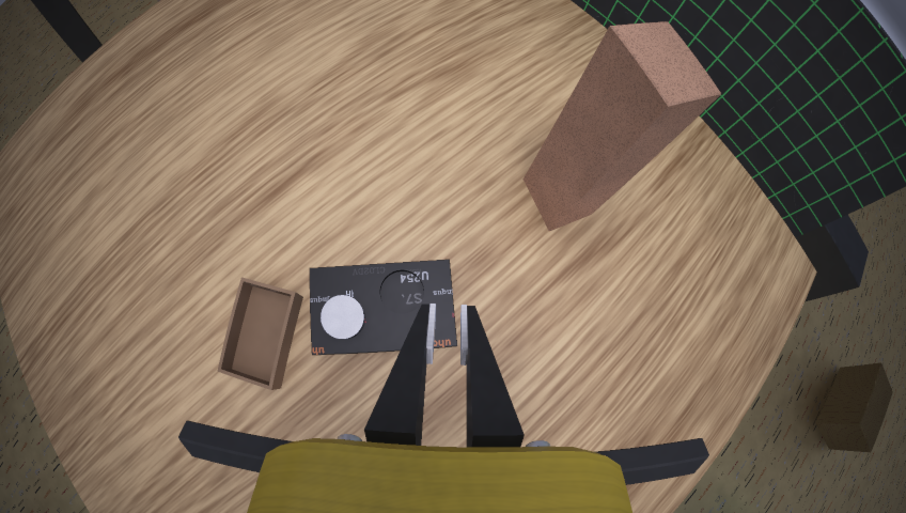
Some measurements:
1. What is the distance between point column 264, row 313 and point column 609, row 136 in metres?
0.259m
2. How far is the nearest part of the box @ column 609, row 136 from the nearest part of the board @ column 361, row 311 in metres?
0.084m
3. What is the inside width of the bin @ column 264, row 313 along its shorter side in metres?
0.039m
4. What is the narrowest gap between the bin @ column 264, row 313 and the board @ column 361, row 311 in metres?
0.007m
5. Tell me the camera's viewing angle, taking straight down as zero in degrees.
16 deg
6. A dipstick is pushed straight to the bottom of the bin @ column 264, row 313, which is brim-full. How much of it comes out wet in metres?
0.018m
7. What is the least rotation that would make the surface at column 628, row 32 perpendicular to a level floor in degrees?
90 deg
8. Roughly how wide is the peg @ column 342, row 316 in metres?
0.030m
